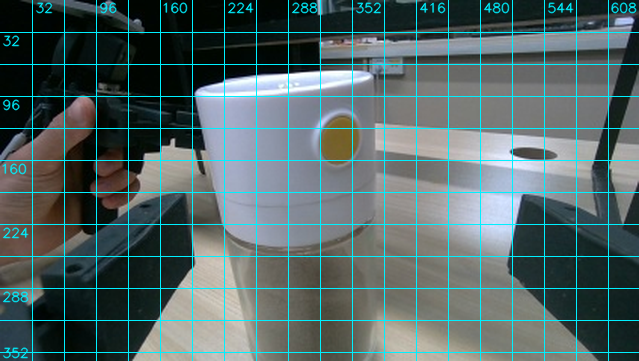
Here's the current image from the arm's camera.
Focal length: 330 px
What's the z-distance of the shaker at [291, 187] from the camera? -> 0.091 meters.
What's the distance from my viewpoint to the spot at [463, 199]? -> 0.328 meters.
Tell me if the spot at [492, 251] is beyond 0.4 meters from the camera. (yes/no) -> No.
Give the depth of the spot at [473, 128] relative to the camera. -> 1.620 meters.
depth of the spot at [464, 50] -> 1.480 meters.
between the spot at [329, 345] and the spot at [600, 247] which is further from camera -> The spot at [329, 345].
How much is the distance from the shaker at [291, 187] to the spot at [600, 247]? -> 0.069 meters.
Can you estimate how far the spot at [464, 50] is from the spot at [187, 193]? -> 1.499 meters.
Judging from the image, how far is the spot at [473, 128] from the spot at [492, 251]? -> 1.544 meters.
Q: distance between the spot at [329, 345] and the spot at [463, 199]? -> 0.254 meters.
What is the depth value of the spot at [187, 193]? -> 0.377 meters.
